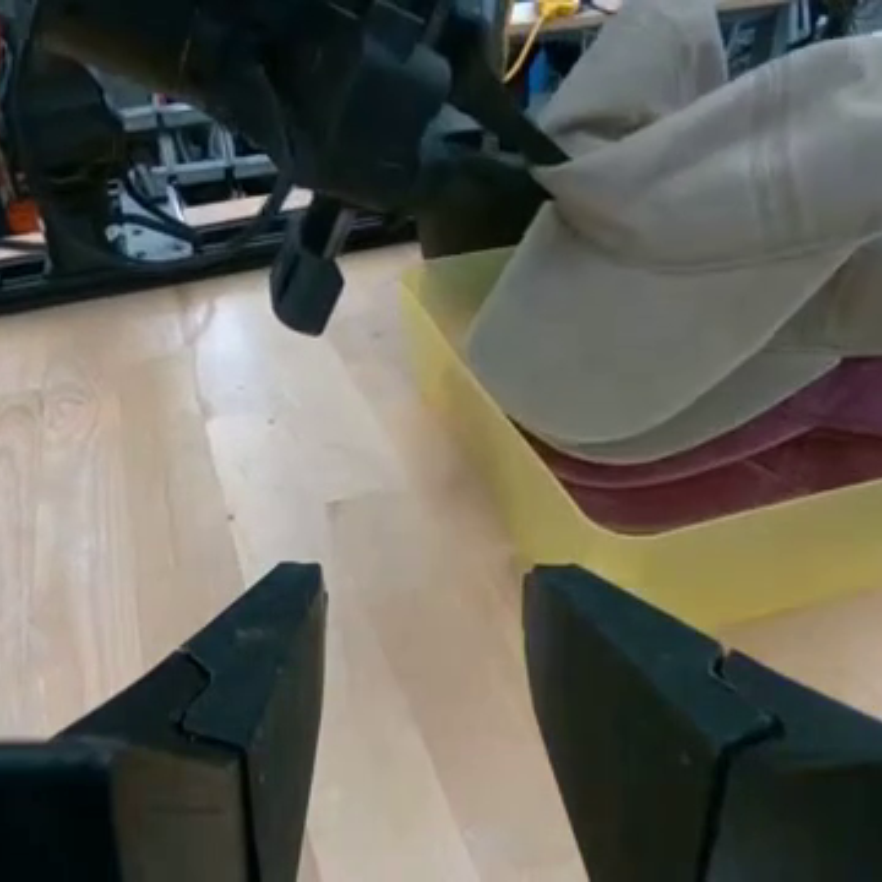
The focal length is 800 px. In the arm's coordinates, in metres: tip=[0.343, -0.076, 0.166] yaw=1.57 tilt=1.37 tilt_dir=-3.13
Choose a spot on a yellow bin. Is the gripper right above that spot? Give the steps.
Yellow bin: at (736, 584)
Going straight down, the gripper lands: below the picture
Offset right in the picture ≈ 0.119 m
Offset up in the picture ≈ 0.135 m
Picture right, in the arm's axes = (cos(yaw), sin(yaw)) = (cos(1.57), sin(1.57)) = (0.001, 1.000)
Picture up, in the arm's axes = (-sin(yaw), cos(yaw)) = (-1.000, 0.001)
Move = offset right * picture right + offset up * picture up = 0.119 * (0.001, 1.000) + 0.135 * (-1.000, 0.001) = (-0.135, 0.119) m
Target = tip + move = (0.343, -0.076) + (-0.135, 0.119) = (0.208, 0.043) m
Distance to move = sqrt((-0.135)^2 + 0.119^2) = 0.180 m
Lined up (within 0.02 m)? 0.180 >= 0.02, so no
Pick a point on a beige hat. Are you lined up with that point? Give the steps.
Beige hat: at (736, 224)
Going straight down, the gripper lands: below the picture
Offset right in the picture ≈ 0.131 m
Offset up in the picture ≈ 0.205 m
Picture right, in the arm's axes = (cos(yaw), sin(yaw)) = (cos(1.57), sin(1.57)) = (0.001, 1.000)
Picture up, in the arm's axes = (-sin(yaw), cos(yaw)) = (-1.000, 0.001)
Move = offset right * picture right + offset up * picture up = 0.131 * (0.001, 1.000) + 0.205 * (-1.000, 0.001) = (-0.205, 0.131) m
Target = tip + move = (0.343, -0.076) + (-0.205, 0.131) = (0.138, 0.055) m
Distance to move = sqrt((-0.205)^2 + 0.131^2) = 0.243 m
Lined up (within 0.02 m)? 0.243 >= 0.02, so no
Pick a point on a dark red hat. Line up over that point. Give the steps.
Dark red hat: at (846, 415)
Going straight down, the gripper lands: below the picture
Offset right in the picture ≈ 0.187 m
Offset up in the picture ≈ 0.201 m
Picture right, in the arm's axes = (cos(yaw), sin(yaw)) = (cos(1.57), sin(1.57)) = (0.001, 1.000)
Picture up, in the arm's axes = (-sin(yaw), cos(yaw)) = (-1.000, 0.001)
Move = offset right * picture right + offset up * picture up = 0.187 * (0.001, 1.000) + 0.201 * (-1.000, 0.001) = (-0.201, 0.187) m
Target = tip + move = (0.343, -0.076) + (-0.201, 0.187) = (0.142, 0.111) m
Distance to move = sqrt((-0.201)^2 + 0.187^2) = 0.275 m
Lined up already (within 0.02 m)? 0.275 >= 0.02, so no
